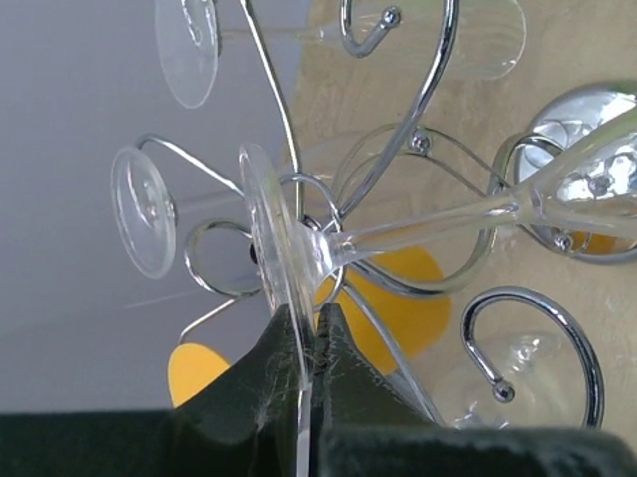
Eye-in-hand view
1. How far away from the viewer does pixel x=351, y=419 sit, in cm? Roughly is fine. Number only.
3
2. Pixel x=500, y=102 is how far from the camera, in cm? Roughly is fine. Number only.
48
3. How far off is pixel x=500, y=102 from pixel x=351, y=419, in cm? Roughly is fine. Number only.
50
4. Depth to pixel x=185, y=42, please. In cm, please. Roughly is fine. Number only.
23
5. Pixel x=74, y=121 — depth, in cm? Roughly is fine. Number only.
58
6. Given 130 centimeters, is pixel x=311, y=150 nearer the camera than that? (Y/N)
Y
